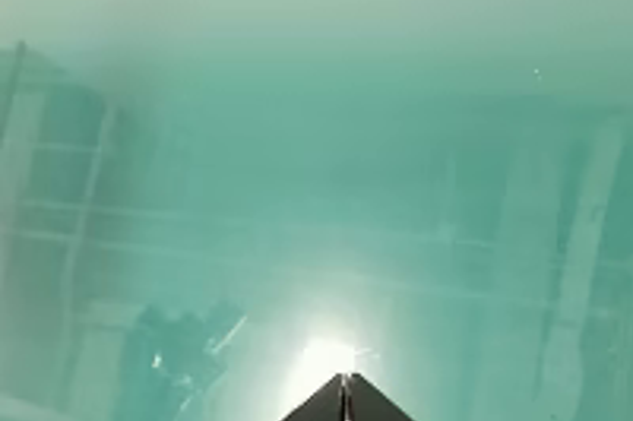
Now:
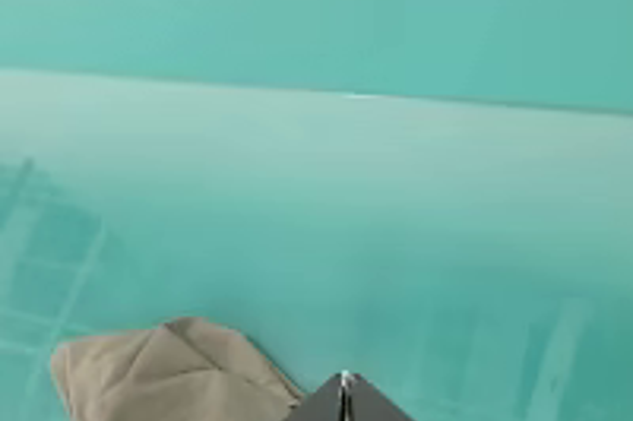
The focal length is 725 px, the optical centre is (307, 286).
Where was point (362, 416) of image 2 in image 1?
on the gripper
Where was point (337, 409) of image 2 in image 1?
on the gripper
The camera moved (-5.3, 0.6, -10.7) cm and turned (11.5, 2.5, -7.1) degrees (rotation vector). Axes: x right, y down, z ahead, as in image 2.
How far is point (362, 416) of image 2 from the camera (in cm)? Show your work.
Same point in image 1: it moves with the camera, so can't triangulate
Depth: about 14.0 cm
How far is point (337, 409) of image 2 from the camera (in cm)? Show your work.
Same point in image 1: it moves with the camera, so can't triangulate
Depth: about 14.4 cm
